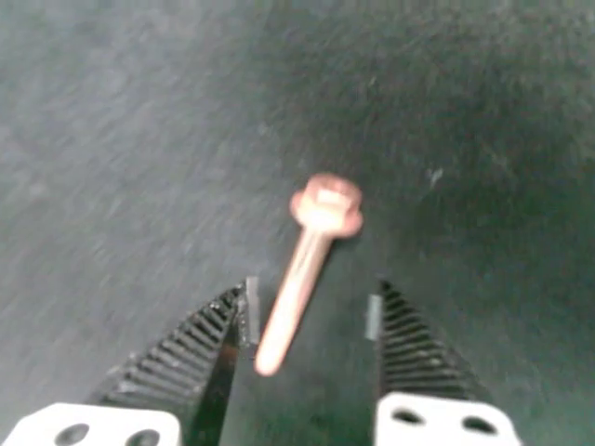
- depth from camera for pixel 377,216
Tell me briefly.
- 12.9 cm, roughly.
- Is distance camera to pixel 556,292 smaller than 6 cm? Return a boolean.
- False
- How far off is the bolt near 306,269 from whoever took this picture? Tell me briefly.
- About 13.4 cm.
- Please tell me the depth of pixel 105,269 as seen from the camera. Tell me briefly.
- Estimated at 14.6 cm.
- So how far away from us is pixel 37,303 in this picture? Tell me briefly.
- Roughly 15.7 cm.
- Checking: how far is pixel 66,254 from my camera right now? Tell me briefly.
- Estimated at 14.6 cm.
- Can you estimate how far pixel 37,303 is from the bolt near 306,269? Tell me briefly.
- ~10.3 cm
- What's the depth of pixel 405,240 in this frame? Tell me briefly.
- It's 13.1 cm away.
